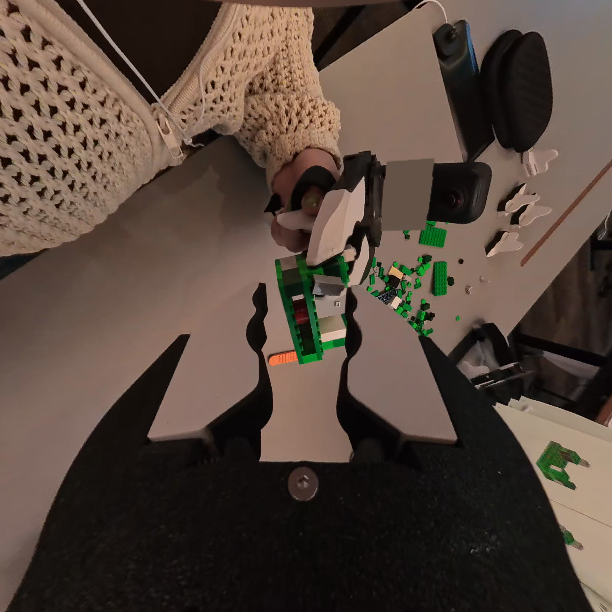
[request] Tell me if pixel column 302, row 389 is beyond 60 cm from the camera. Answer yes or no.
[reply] no
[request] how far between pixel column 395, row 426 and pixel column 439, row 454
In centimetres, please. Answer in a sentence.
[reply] The distance from pixel column 395, row 426 to pixel column 439, row 454 is 1.0 cm.
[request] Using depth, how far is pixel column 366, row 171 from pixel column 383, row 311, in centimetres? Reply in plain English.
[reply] Straight-line distance, pixel column 366, row 171 to pixel column 383, row 311: 13.6 cm.
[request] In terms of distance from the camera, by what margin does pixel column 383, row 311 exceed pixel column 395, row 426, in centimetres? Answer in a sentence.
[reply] The depth gap between pixel column 395, row 426 and the farther pixel column 383, row 311 is 4.1 cm.
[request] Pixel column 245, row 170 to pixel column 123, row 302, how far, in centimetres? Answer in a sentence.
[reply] Pixel column 123, row 302 lies at a distance from pixel column 245, row 170 of about 20.5 cm.
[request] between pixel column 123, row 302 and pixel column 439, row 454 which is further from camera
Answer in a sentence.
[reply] Between pixel column 123, row 302 and pixel column 439, row 454, the greater distance from the camera belongs to pixel column 123, row 302.
